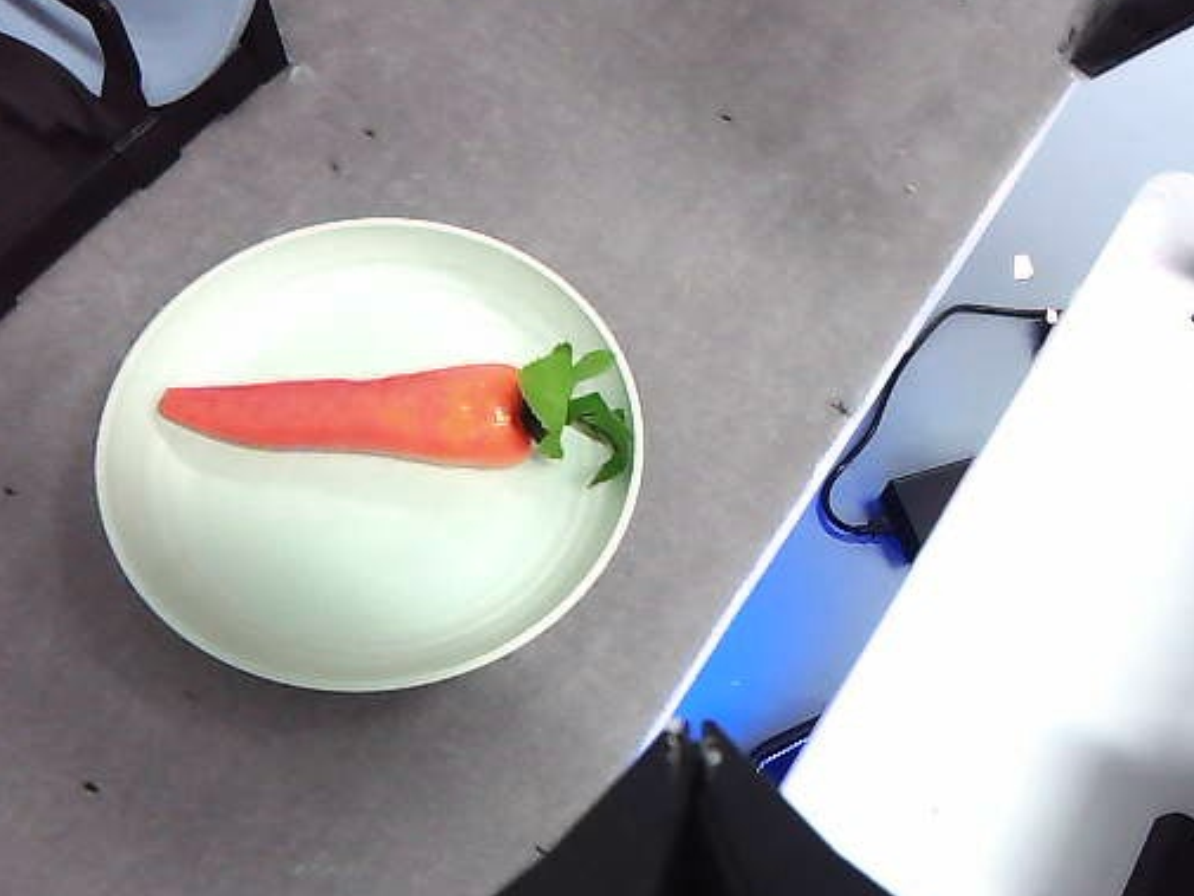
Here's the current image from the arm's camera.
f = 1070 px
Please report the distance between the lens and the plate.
40.9 centimeters
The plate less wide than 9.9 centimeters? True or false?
False
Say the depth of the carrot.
40.3 centimeters
